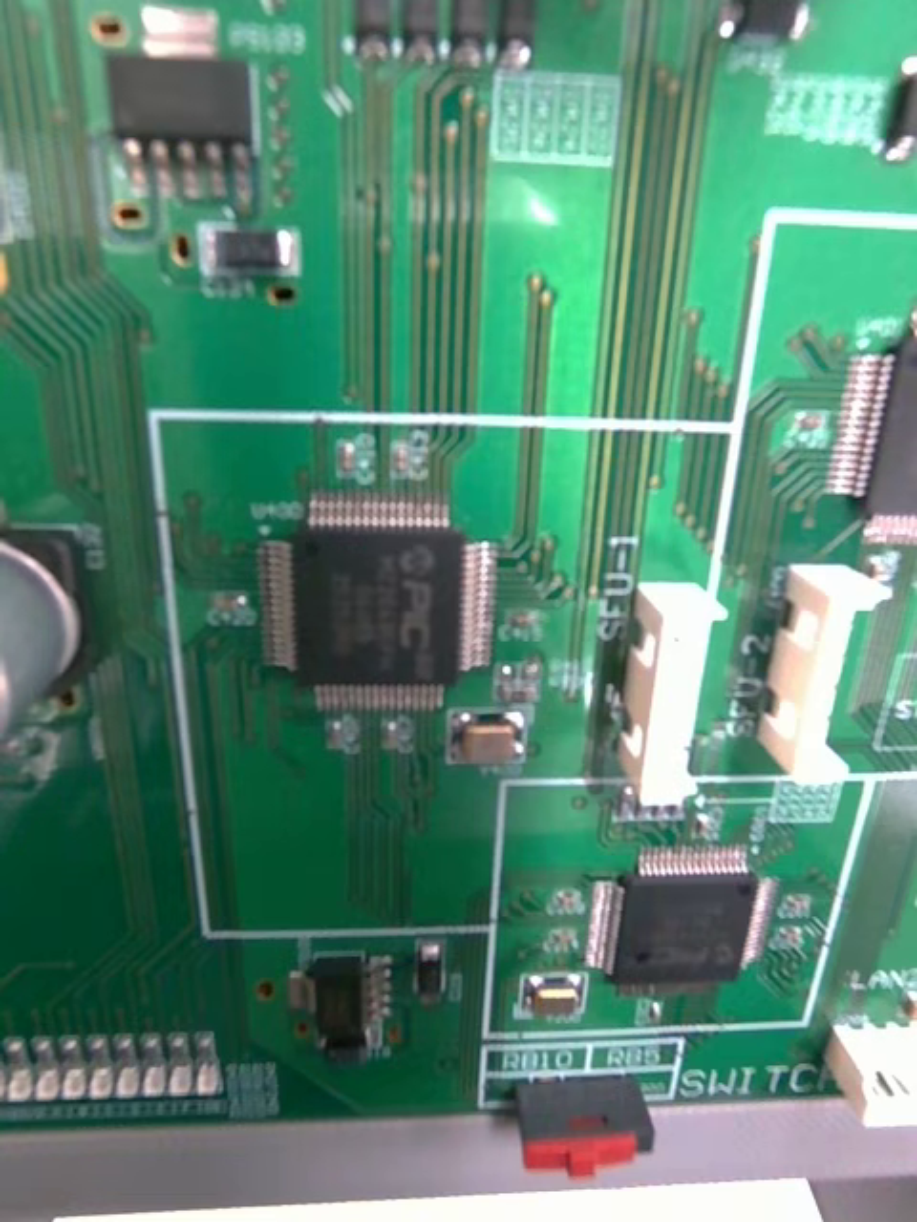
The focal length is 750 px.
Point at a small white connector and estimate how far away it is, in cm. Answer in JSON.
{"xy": [807, 663], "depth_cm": 4.6}
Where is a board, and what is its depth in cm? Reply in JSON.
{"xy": [501, 346], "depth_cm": 3.9}
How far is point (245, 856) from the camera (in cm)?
5.0
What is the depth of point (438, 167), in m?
0.036
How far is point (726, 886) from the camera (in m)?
0.053
